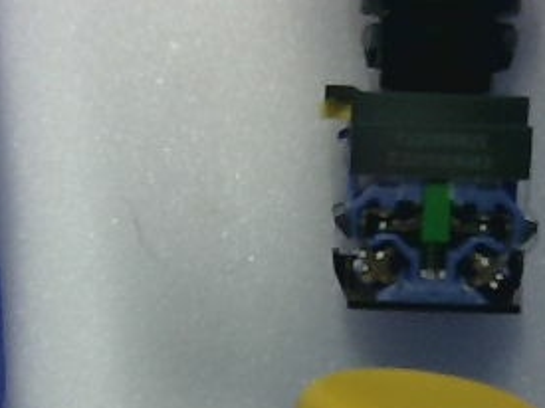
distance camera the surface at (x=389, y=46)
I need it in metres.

0.203 metres.

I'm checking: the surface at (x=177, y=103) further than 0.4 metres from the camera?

No.

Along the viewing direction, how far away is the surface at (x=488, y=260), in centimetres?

19.7 centimetres.

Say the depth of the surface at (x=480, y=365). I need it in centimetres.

22.3 centimetres.

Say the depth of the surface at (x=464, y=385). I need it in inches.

6.1 inches.

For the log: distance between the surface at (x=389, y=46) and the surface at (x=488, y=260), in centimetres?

5.2 centimetres.

